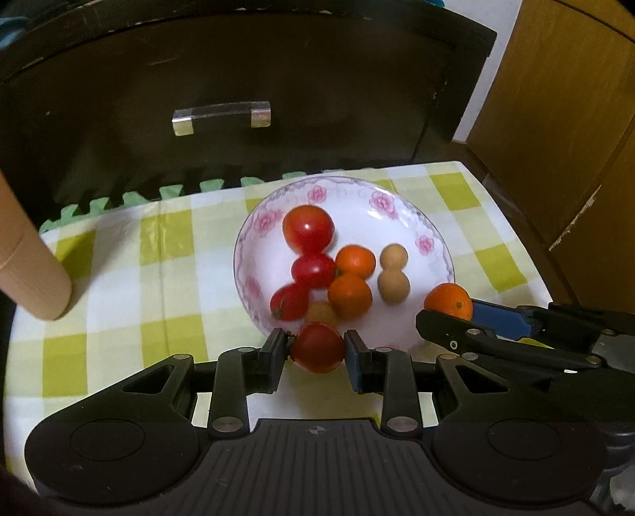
| the tomato at (317, 347) depth (cm) | 14.1 |
| est. distance the tomato at (317, 347) to the bowl at (397, 198) (cm) | 18.9 |
| the tomato at (317, 347) aperture needed (cm) | 2.6 |
